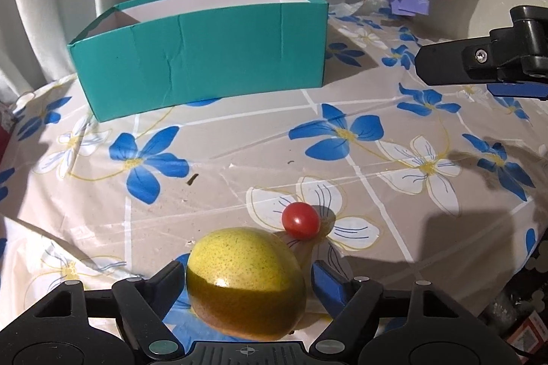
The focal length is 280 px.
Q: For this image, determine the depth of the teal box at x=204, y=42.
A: 25.8 cm or so.
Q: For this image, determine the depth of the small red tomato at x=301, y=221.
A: 18.5 cm or so.
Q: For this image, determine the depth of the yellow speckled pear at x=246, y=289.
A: 10.8 cm or so.
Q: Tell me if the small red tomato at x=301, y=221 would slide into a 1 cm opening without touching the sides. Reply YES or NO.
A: NO
